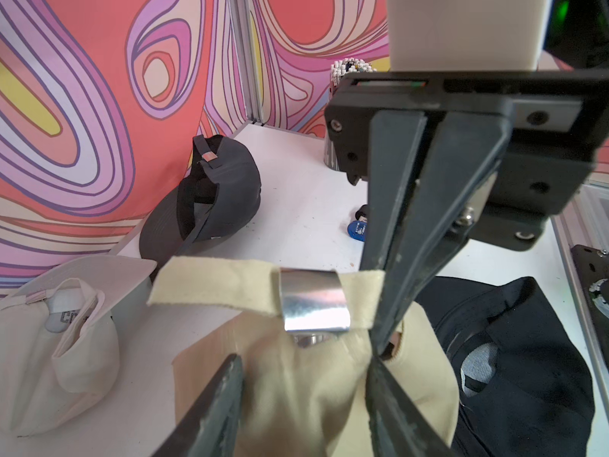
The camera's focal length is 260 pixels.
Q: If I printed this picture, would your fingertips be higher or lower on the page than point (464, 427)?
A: higher
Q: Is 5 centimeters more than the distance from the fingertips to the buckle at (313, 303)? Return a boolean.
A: true
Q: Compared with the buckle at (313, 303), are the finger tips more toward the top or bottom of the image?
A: bottom
